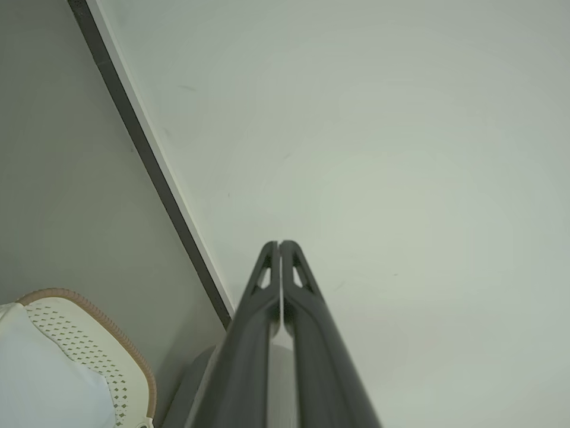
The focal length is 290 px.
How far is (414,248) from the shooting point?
789 mm

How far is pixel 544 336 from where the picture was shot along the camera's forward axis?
2.883 feet

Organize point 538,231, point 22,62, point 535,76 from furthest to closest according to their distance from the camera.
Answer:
point 538,231
point 535,76
point 22,62

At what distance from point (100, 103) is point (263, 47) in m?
0.39

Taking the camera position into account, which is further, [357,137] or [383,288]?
[383,288]

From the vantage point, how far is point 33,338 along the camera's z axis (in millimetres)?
377

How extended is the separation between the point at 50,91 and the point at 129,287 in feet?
1.39

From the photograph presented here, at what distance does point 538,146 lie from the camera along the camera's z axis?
0.64 m

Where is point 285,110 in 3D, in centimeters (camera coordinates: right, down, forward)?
(0.2, -23.4, 66.1)

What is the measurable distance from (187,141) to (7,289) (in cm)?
46.8

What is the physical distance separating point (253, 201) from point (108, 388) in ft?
1.67

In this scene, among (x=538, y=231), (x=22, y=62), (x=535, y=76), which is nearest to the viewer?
(x=22, y=62)

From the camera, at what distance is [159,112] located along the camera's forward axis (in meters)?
0.69

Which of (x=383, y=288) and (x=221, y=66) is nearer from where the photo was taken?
(x=221, y=66)

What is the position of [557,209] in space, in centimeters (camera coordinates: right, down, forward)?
(65.7, -1.1, 69.6)

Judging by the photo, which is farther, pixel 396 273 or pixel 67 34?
pixel 396 273

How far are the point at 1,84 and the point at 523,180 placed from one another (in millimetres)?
1052

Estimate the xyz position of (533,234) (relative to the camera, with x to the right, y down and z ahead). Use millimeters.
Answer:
(629, 52, 733)

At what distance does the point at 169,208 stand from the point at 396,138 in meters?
0.62

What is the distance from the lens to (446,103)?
2.036 ft

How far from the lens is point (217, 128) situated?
0.69 meters

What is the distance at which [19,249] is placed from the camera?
1.398 feet

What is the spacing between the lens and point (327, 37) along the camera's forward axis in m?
0.59
